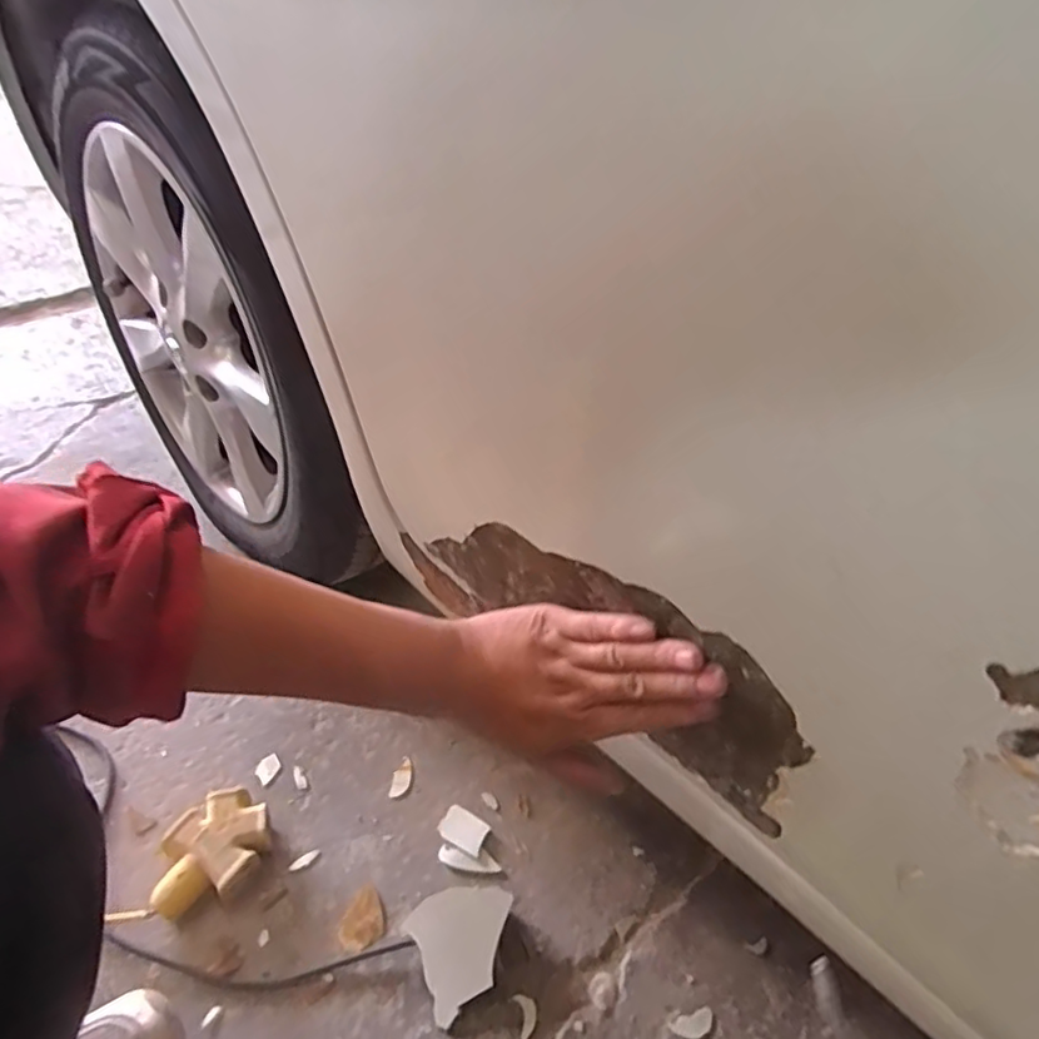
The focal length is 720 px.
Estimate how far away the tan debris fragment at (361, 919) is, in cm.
65.9
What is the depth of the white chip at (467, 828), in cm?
72.1
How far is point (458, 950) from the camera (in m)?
0.631
